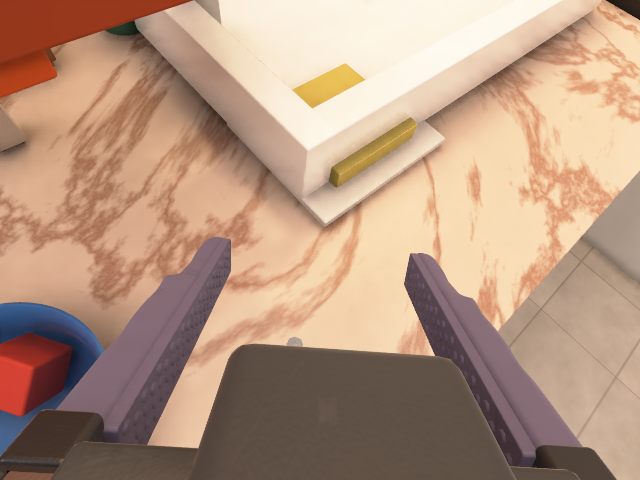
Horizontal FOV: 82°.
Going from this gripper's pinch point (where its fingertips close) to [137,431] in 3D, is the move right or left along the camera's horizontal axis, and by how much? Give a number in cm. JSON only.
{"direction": "left", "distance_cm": 4.0}

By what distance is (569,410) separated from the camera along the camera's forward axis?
3.745 ft

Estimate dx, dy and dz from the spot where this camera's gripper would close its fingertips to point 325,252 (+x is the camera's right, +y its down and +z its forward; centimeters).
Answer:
(0.5, 0.0, 12.8)

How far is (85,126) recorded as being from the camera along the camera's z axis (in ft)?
1.080

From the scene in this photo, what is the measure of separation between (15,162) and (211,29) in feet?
0.645

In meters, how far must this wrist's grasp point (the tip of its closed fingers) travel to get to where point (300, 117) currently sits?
0.141

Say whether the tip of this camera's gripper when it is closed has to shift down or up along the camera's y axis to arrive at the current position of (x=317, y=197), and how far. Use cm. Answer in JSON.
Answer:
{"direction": "up", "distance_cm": 4.6}

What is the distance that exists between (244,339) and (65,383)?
11.0cm

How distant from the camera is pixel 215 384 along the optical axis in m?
0.242

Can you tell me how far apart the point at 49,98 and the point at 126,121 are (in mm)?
76

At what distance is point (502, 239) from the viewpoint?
0.322 meters

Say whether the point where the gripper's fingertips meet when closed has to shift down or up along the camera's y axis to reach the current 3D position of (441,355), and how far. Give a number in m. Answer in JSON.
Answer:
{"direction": "down", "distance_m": 0.028}

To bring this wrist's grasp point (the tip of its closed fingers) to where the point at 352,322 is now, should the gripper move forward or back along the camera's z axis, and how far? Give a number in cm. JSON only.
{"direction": "forward", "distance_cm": 10.4}

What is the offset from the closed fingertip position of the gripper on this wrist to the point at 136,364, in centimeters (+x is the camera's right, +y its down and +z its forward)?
(-4.3, 1.9, -8.2)

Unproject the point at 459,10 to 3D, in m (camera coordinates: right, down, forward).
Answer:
(0.173, -0.284, 0.453)

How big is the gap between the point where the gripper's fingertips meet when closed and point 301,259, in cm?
12.4

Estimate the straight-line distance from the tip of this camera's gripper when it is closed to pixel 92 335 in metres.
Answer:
0.140

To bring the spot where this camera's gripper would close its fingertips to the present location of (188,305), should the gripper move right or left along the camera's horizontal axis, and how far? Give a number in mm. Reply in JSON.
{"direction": "left", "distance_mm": 40}

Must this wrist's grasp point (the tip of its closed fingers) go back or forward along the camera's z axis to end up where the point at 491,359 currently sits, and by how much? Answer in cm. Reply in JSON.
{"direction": "back", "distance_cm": 6.9}

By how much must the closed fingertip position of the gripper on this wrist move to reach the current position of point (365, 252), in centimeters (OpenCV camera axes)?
(3.8, 0.0, 13.2)
